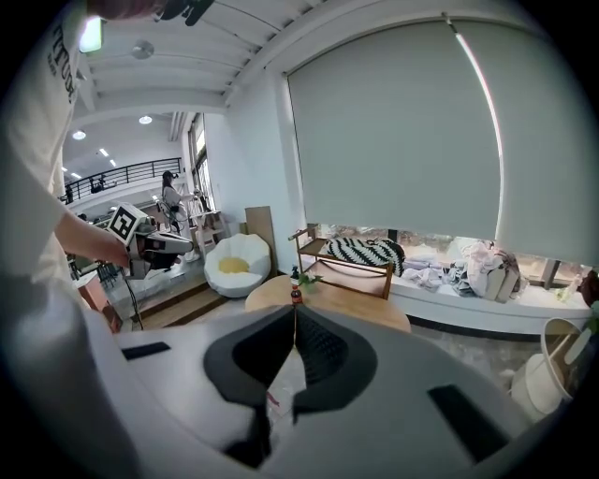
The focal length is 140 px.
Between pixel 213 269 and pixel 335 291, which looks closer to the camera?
pixel 335 291

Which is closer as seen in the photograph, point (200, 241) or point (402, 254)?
point (402, 254)

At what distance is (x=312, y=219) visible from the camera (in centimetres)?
155.9

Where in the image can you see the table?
(351,313)

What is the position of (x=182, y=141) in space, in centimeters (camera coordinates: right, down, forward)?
(-465.0, -392.6, 414.8)

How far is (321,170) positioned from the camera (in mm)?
1296

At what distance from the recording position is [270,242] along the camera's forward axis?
183.7 cm

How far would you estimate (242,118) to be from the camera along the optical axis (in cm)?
151.0

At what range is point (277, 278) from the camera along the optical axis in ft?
3.80

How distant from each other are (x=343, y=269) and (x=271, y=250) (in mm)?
1002

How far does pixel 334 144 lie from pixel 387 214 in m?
0.77

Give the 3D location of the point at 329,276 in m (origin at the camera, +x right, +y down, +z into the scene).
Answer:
(0.266, 0.307, 1.114)

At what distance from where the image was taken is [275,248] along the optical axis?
72.18 inches

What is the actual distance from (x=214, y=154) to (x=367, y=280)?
323.0 cm

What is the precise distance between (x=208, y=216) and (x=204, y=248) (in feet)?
1.77

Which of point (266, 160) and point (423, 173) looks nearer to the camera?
point (423, 173)

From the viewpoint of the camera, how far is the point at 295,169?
55.96 inches

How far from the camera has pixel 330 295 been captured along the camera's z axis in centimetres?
88.3
